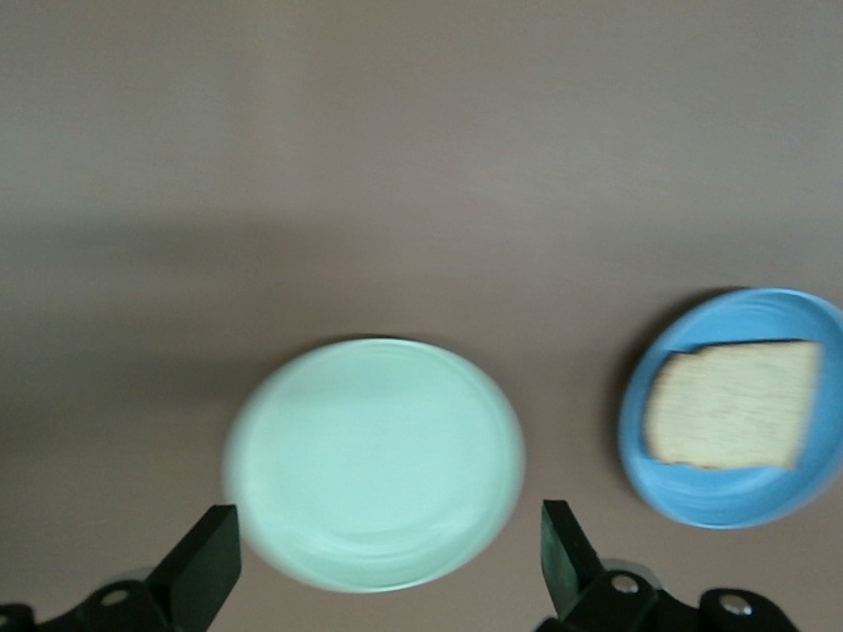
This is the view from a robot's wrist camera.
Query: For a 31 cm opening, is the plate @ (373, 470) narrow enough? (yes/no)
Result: Yes.
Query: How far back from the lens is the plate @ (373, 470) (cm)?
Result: ~38.3 cm.
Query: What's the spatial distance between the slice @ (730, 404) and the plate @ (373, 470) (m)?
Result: ~0.281 m.
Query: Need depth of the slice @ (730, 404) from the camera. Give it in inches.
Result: ~15.6 in.
